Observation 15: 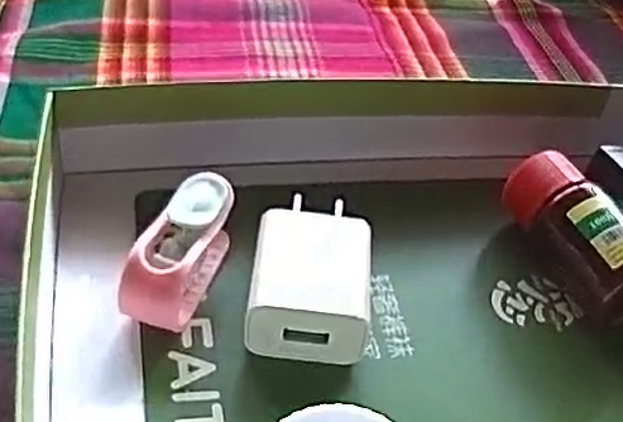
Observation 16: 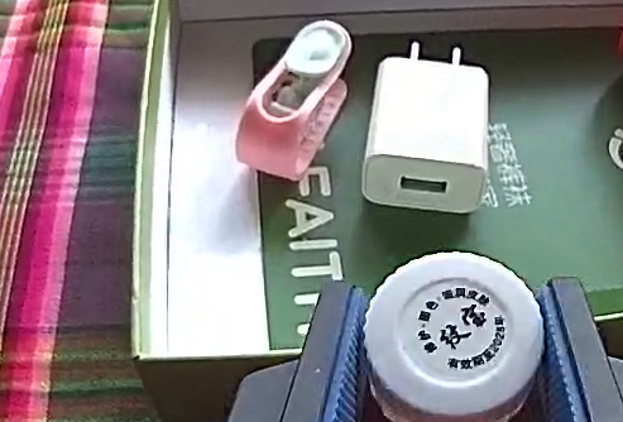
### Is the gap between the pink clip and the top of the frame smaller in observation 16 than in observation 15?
yes

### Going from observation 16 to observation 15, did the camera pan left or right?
right

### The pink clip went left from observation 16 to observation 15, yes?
yes

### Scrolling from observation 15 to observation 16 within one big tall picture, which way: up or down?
down

